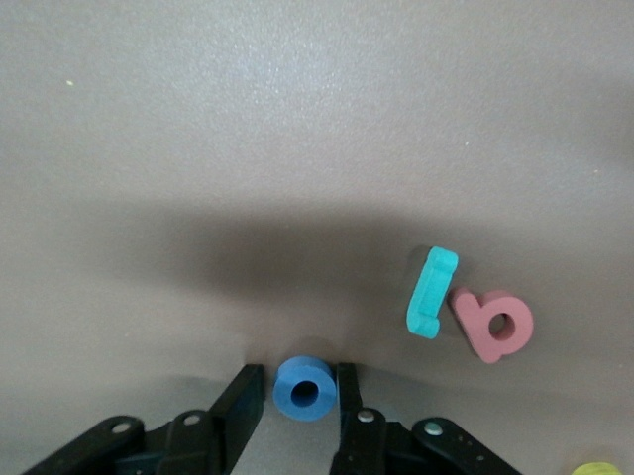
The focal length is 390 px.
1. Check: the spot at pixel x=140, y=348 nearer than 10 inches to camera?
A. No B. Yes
B
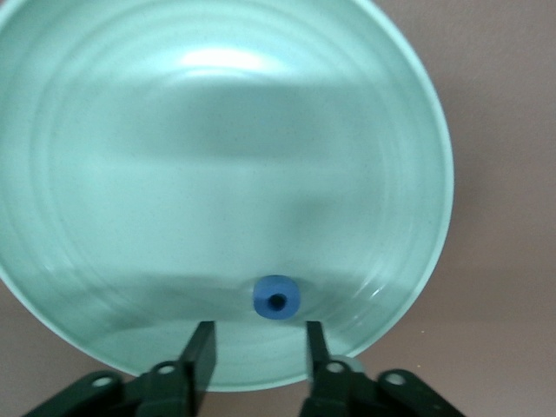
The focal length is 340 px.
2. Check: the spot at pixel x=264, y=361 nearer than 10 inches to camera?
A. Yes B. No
A
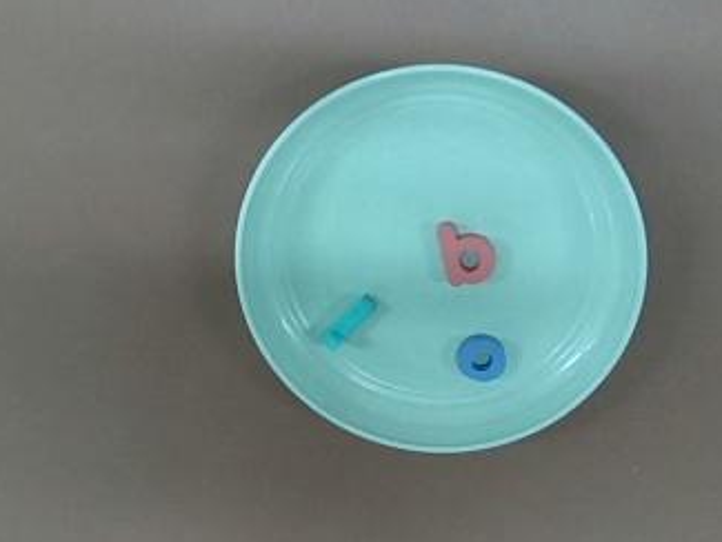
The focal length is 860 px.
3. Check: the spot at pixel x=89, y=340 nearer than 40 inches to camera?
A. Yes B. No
A
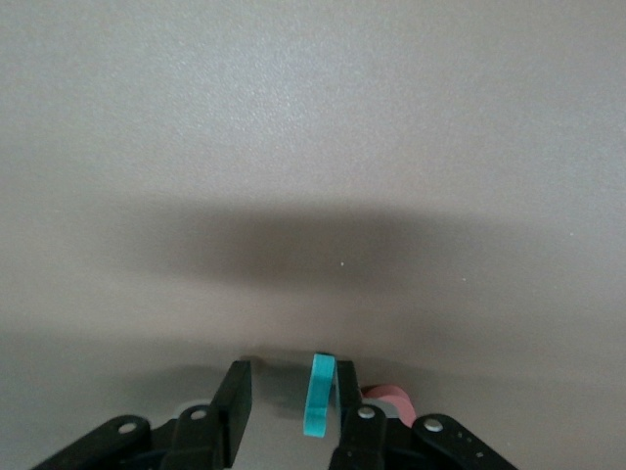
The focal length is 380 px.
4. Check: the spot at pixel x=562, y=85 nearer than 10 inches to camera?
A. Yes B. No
A
